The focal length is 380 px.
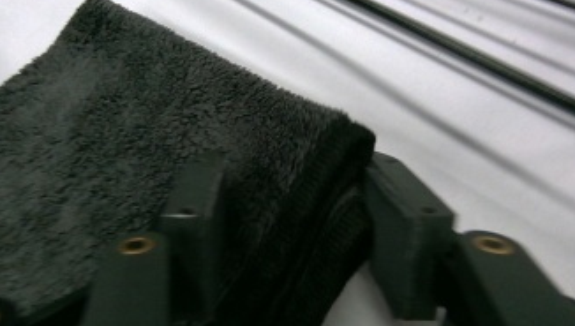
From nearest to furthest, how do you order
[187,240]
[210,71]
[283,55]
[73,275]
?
[187,240], [73,275], [210,71], [283,55]

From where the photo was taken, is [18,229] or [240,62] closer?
[18,229]

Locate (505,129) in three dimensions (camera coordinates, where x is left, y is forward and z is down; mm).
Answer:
(-65, 120, -10)

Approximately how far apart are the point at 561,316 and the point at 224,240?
62mm

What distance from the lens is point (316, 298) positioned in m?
0.085

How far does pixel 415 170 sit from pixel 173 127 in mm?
74

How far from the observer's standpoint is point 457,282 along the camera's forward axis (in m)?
0.067

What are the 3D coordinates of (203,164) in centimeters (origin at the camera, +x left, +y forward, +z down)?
(2.1, 9.4, 0.0)

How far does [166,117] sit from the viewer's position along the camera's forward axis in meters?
0.118

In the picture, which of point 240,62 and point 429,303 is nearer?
point 429,303

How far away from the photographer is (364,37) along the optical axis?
148mm

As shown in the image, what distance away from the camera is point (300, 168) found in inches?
3.62

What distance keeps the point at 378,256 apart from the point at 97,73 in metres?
0.125

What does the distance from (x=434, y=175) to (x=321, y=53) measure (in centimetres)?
6.3

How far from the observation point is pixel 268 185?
0.305 feet

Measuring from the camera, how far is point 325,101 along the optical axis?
5.38 inches

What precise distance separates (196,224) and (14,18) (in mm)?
212

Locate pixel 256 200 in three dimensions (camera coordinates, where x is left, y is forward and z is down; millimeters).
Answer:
(8, 92, 9)

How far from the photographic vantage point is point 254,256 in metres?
0.086

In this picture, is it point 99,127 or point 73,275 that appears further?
point 99,127

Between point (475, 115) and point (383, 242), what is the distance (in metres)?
0.064

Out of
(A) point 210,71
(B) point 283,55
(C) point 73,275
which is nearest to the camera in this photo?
(C) point 73,275

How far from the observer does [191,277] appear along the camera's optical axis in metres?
0.073
